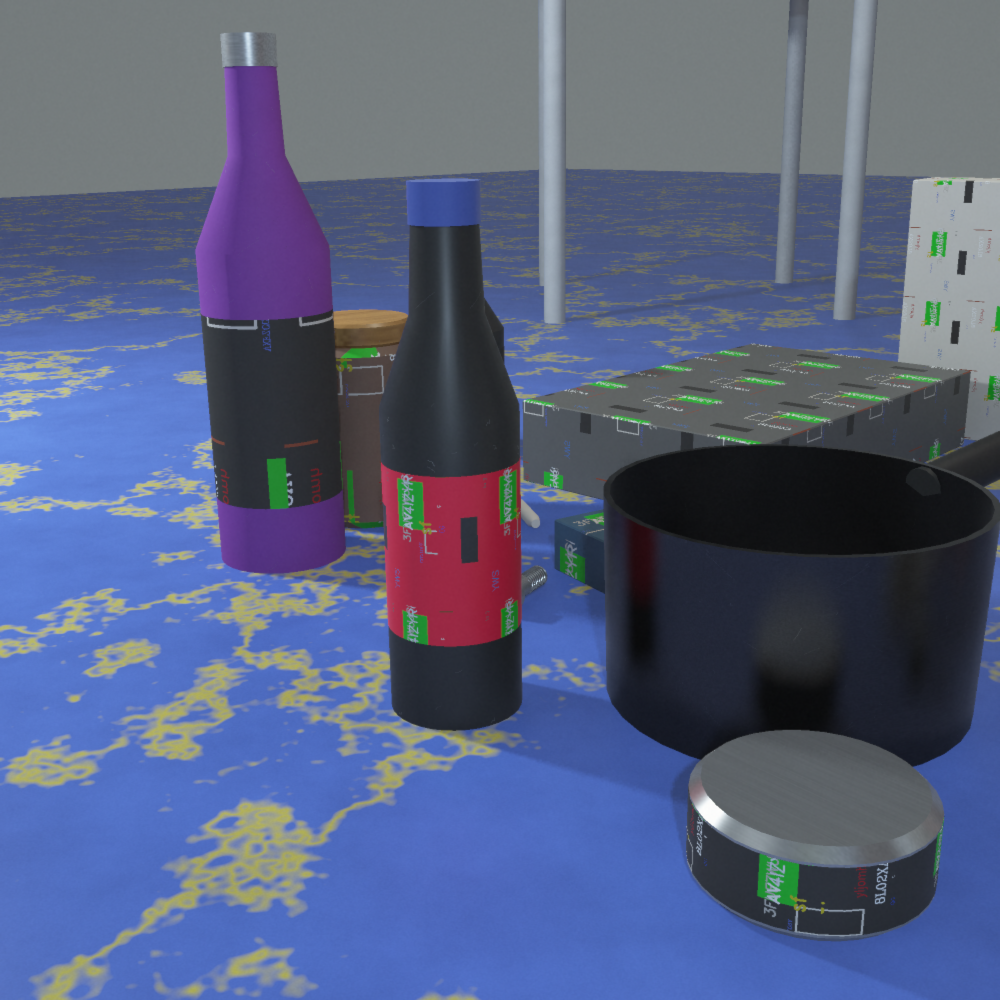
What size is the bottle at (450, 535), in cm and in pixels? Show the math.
True span: about 23.2 cm
Edges: (445, 179), (454, 730)
Span in the image = sqrt((454 - 445)^2 + (730 - 179)^2) = 551 px
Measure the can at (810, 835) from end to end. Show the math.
True span: about 8.1 cm
Edges: (687, 822), (940, 849)
Span in the image = sqrt((940 - 687)^2 + (849 - 822)^2) = 254 px
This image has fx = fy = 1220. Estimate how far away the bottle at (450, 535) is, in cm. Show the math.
Distance = focal length * true span / span in the image = 1220 * 23.2 / 551 = 51.4 cm
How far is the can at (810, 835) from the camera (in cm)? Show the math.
Distance = focal length * true span / span in the image = 1220 * 8.1 / 254 = 38.9 cm
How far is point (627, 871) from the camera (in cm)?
43.2
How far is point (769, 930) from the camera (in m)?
0.399
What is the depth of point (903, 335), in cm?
101.0
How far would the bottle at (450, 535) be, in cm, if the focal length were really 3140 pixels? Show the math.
Distance = focal length * true span / span in the image = 3140 * 23.2 / 551 = 132.2 cm
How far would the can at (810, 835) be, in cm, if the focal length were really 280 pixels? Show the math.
Distance = focal length * true span / span in the image = 280 * 8.1 / 254 = 8.9 cm
